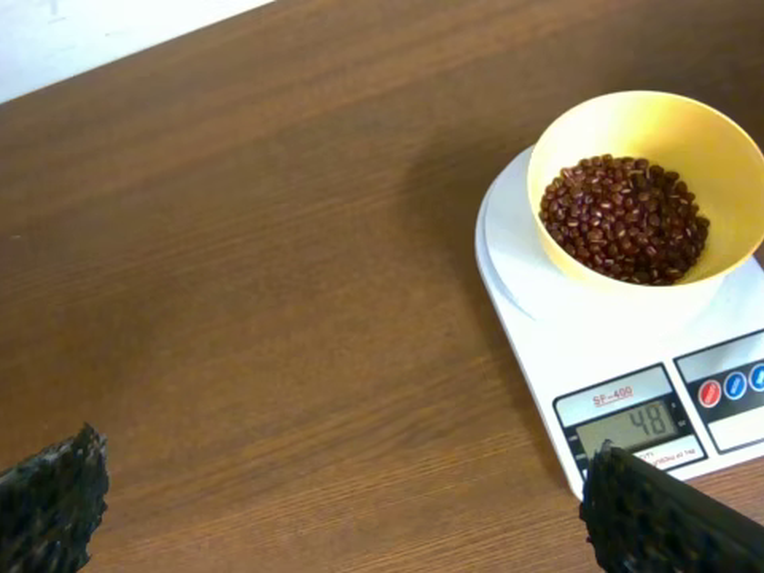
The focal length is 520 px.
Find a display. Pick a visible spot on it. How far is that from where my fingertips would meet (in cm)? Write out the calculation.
Where the fingertips would meet: pixel (348, 470), depth ~ 9.5 cm
Display: pixel (637, 427), depth ~ 29.0 cm
Ahead = object depth - fingertip depth = 29.0 - 9.5 = 19.5 cm
Right of the fingertips ~ 16.1 cm
Down from the fingertips ~ 4.5 cm
Total distance = sqrt(ahead**2 + right**2 + down**2) = sqrt(19.5**2 + 16.1**2 + 4.5**2) = 25.7 cm
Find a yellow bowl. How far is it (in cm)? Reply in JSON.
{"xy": [656, 126], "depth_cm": 29.9}
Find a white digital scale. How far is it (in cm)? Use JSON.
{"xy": [694, 382], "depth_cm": 29.1}
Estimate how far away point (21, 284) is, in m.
0.423
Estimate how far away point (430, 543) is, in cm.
30.4
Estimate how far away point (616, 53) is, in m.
0.405
